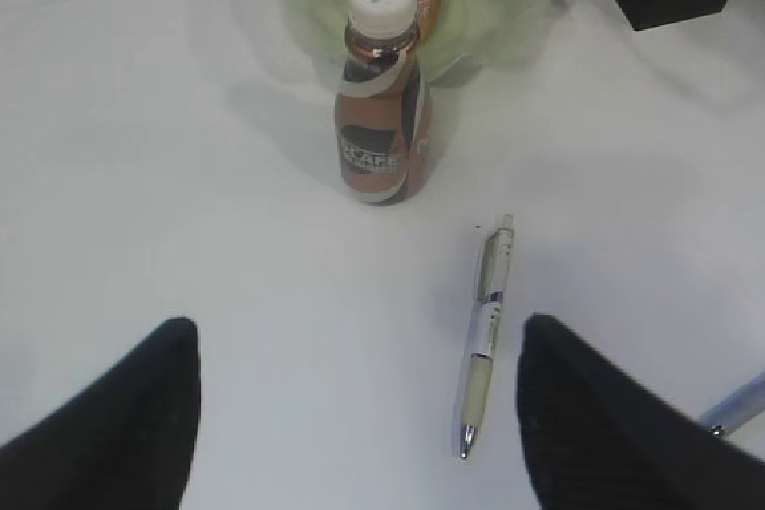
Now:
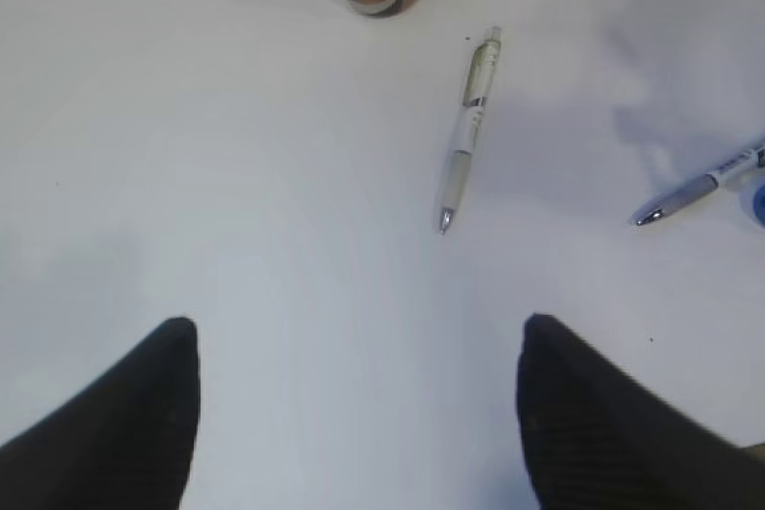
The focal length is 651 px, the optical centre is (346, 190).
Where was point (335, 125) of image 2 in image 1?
[336, 324]
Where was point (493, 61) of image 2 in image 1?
[507, 252]
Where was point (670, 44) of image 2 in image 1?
[698, 232]
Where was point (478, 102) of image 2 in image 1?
[495, 298]
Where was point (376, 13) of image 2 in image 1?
[380, 202]
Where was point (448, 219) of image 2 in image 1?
[469, 439]
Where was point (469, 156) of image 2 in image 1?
[489, 360]
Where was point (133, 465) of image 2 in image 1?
on the gripper
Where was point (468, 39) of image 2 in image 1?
[478, 227]
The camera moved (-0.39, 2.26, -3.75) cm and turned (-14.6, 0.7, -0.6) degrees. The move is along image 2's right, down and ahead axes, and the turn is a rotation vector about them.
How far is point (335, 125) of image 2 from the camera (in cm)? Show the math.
Same point in image 1: (336, 324)
Lens distortion: small
Corrected for the turn = (336, 324) rotated by (14.6, -0.7, 0.6) degrees = (328, 156)
Shift in y = 156 − 125 = 31 px
Pixels from centre = 156 − 190 = -34 px
Depth = (focal length × move down − pixels from centre × move ahead) ÷ shift = (651 × 2.26 − (-34) × (-3.75)) ÷ 31 = (1471.26 − 127.5) ÷ 31 = 1343.76 ÷ 31 = 43.3 cm
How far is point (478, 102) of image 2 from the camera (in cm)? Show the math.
Same point in image 1: (495, 298)
Lens distortion: small
Corrected for the turn = (495, 298) rotated by (14.6, -0.7, 0.6) degrees = (485, 132)
Shift in y = 132 − 102 = 30 px
Pixels from centre = 132 − 190 = -58 px
Depth = (focal length × move down − pixels from centre × move ahead) ÷ shift = (651 × 2.26 − (-58) × (-3.75)) ÷ 30 = (1471.26 − 217.5) ÷ 30 = 1253.76 ÷ 30 = 41.8 cm
